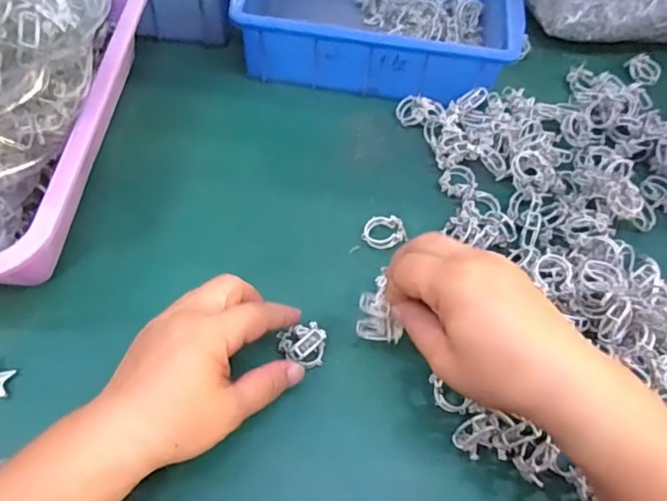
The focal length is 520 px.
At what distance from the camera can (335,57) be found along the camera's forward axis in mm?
442

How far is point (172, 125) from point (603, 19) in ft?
1.345

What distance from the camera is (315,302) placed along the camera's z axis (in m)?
0.378

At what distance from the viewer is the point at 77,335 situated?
0.351 m

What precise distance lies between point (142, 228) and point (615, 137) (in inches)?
15.75

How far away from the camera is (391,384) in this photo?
1.140ft

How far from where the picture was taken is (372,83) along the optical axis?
46.8cm

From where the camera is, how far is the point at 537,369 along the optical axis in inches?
9.25

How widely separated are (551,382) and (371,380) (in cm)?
13.8

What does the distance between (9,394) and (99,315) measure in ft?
0.226

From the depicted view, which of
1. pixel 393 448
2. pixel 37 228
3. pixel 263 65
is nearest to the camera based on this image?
pixel 37 228

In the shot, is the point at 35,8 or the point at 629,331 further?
the point at 629,331

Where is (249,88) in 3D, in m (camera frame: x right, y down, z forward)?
(-0.079, -0.152, 0.483)

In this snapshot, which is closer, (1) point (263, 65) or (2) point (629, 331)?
(2) point (629, 331)

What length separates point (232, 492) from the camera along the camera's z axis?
30.8 cm

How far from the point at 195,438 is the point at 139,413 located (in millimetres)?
32

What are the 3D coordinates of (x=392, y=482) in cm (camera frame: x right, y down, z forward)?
(3.5, 14.0, 32.1)

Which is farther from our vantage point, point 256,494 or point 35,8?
point 256,494

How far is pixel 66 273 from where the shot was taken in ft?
1.217

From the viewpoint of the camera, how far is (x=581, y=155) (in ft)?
1.456

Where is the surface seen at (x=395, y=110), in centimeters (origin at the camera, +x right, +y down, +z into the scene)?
(5.5, -12.6, 46.4)

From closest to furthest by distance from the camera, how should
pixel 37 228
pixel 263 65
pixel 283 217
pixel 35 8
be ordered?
pixel 35 8 → pixel 37 228 → pixel 283 217 → pixel 263 65
